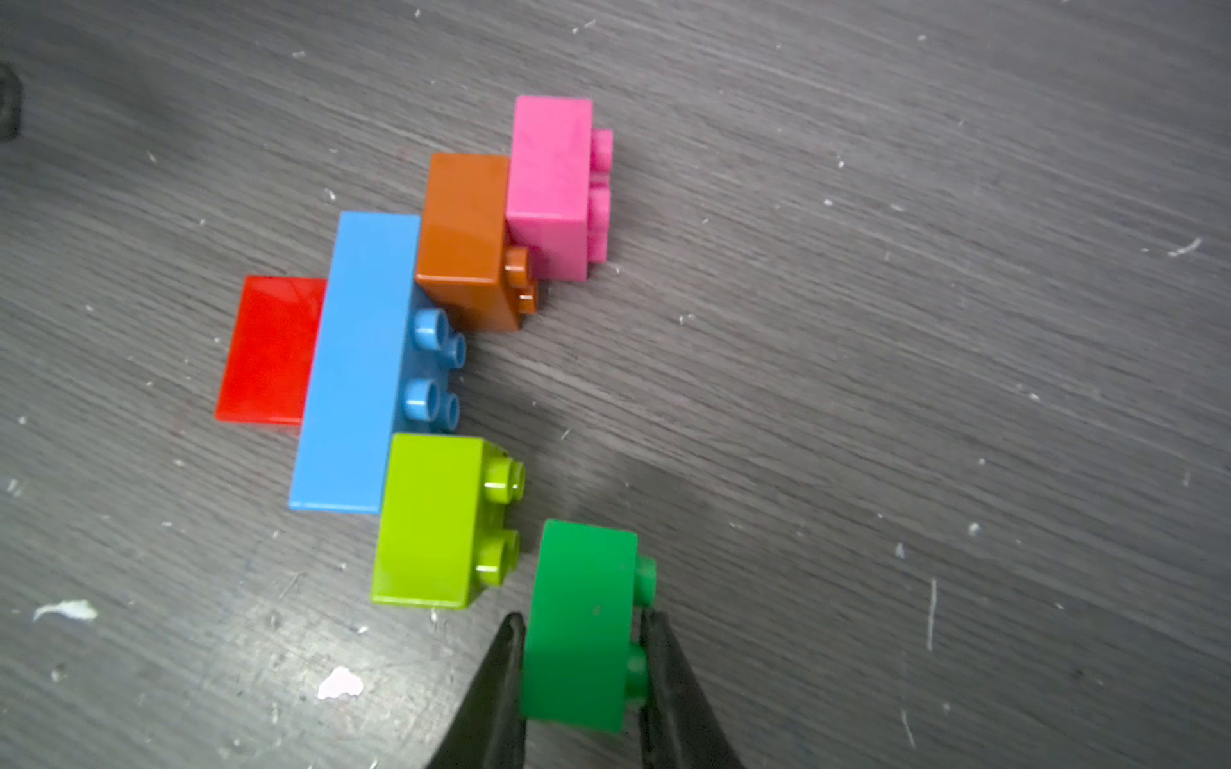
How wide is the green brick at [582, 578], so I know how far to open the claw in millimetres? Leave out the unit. 18
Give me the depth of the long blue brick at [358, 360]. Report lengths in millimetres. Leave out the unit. 89
